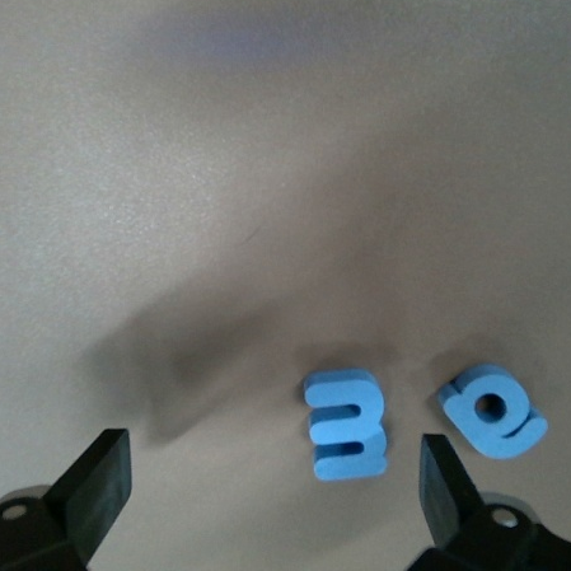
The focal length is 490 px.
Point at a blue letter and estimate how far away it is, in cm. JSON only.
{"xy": [346, 399], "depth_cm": 15.4}
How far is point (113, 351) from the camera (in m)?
0.154
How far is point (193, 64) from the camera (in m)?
0.130
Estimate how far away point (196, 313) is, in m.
0.151
